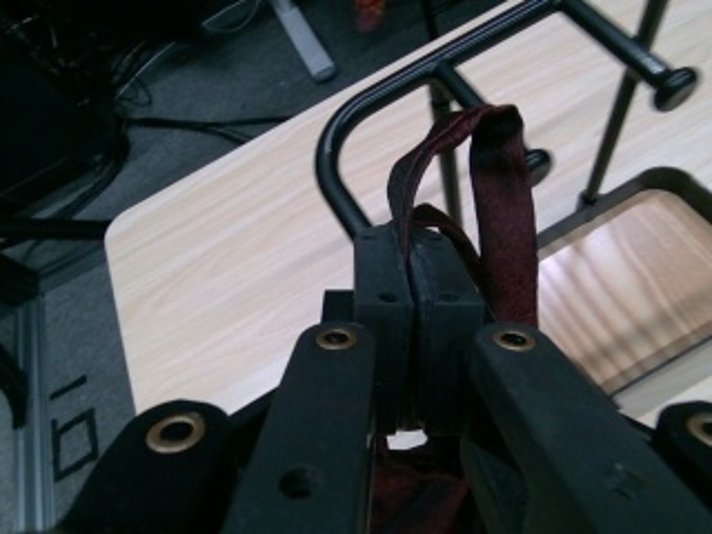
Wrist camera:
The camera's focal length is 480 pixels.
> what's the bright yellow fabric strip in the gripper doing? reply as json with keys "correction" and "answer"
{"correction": "the fabric strip is dark red, not bright yellow", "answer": "it's pinched between the gripper's jaws and loops up above them"}
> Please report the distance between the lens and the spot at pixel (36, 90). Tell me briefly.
117.5 centimeters from the camera.
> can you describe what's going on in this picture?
a black gripper is holding a dark red strip of fabric over a light wood table. there's a black metal rack with rounded ends on the table and a wooden surface with a dark rim off to the right. past the table edge you can see a grey floor with some dark cables on it.
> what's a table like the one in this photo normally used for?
putting things on or working at
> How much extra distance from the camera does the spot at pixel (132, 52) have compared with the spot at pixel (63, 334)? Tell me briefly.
Approximately 48.1 centimeters.
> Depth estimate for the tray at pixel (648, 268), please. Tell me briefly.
The camera is 27.9 centimeters from the tray at pixel (648, 268).
